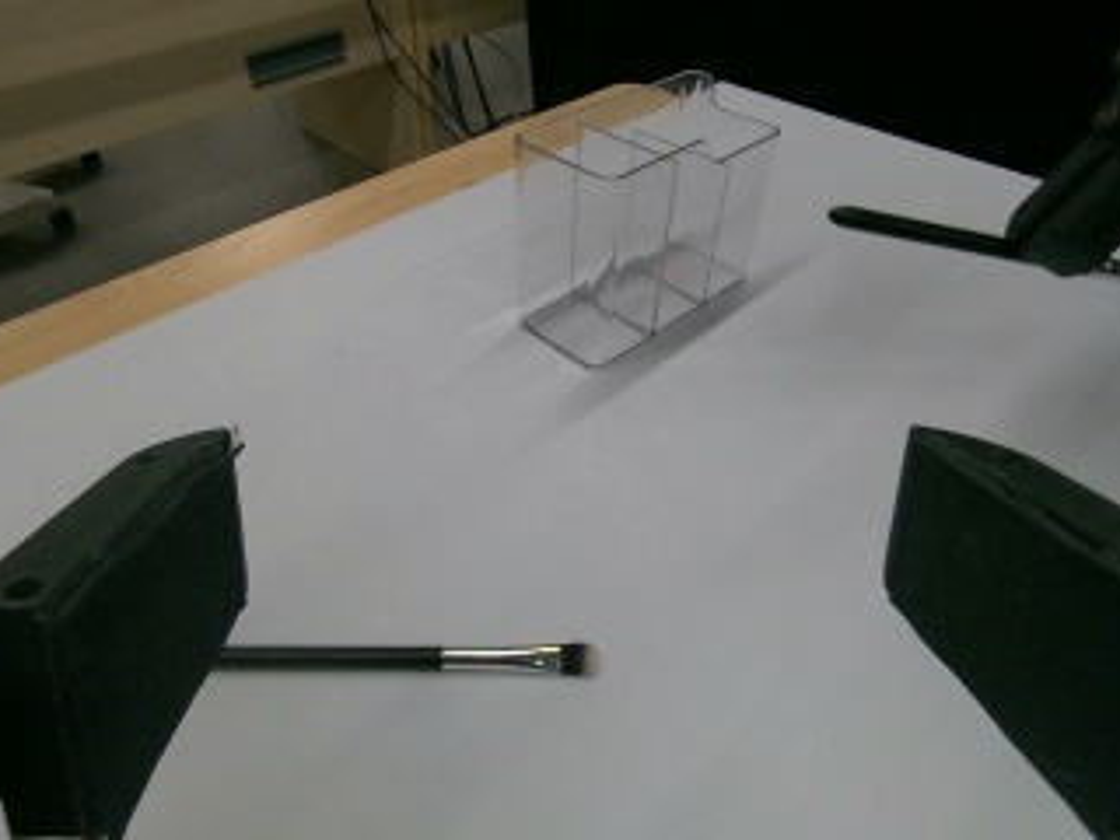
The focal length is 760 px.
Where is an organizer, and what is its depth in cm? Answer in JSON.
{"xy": [642, 173], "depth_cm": 31.4}
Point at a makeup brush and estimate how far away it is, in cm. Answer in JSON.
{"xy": [561, 659], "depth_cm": 25.9}
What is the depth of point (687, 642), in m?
0.264
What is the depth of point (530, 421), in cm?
35.0
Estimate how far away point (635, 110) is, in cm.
38.0
